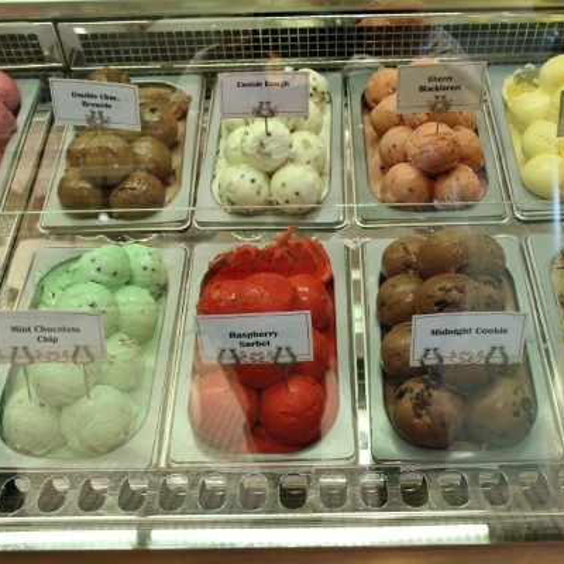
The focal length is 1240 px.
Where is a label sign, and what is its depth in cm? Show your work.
Pixel: (255, 337)
Edges: (199, 339), (312, 337)
Apparent span = √((312 - 199)² + (339 - 337)²) = 113 px
Real span ≈ 9.3 cm
Depth = focal length · real span / apparent span = 1240 · 9.3 / 113 = 102.1 cm
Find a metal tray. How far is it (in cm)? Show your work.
Pixel: (533, 357)
Edges: (364, 247), (536, 458)
Apparent span = √((536 - 364)² + (458 - 247)²) = 272 px
Real span ≈ 23.8 cm
Depth = focal length · real span / apparent span = 1240 · 23.8 / 272 = 108.5 cm
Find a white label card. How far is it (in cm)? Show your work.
Pixel: (467, 339)
Edges: (411, 343), (523, 334)
Apparent span = √((523 - 411)² + (343 - 334)²) = 112 px
Real span ≈ 9.3 cm
Depth = focal length · real span / apparent span = 1240 · 9.3 / 112 = 103.0 cm
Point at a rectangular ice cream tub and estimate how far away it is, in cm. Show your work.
Pixel: (333, 385)
Edges: (167, 464), (350, 312)
Apparent span = √((350 - 167)² + (464 - 312)²) = 238 px
Real span ≈ 21.1 cm
Depth = focal length · real span / apparent span = 1240 · 21.1 / 238 = 109.9 cm
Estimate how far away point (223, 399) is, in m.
1.09
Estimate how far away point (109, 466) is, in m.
1.05
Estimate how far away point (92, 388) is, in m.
1.08
